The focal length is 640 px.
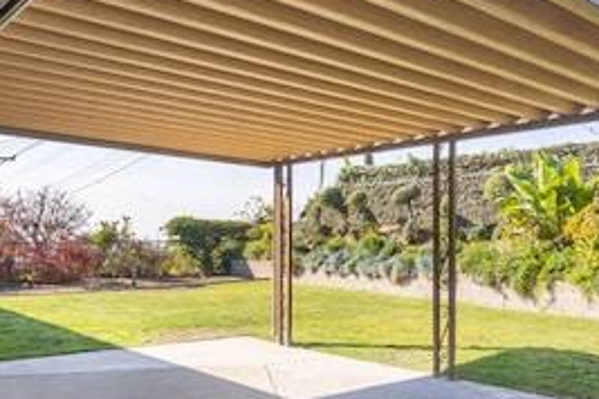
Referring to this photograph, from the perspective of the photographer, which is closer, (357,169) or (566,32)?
(566,32)

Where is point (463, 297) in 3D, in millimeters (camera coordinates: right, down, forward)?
(3296, 1954, 12290)

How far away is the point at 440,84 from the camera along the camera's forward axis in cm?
456

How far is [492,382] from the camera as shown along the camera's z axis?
19.5ft

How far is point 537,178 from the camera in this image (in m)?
12.2

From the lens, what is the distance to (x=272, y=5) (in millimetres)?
3366

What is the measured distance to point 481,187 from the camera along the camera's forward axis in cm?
1457

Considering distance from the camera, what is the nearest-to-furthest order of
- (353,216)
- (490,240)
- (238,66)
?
(238,66)
(490,240)
(353,216)

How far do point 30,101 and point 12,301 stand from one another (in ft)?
32.3

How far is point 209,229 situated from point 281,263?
11.2 m

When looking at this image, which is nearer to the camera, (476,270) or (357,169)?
(476,270)

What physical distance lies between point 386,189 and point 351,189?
1363mm

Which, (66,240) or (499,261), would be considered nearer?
(499,261)

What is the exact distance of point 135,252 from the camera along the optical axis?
18.8m

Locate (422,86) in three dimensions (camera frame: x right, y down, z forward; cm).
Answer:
(91, -82, 459)

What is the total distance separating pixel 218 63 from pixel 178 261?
50.1ft

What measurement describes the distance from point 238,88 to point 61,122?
228 centimetres

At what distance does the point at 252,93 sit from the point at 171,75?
0.66 m

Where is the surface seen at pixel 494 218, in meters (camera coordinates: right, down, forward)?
(4.51, 0.44, 14.10)

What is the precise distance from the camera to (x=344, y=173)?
18.7m

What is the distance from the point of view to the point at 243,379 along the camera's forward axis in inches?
256

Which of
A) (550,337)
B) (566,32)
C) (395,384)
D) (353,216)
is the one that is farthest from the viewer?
(353,216)

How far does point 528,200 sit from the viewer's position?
11.4 meters
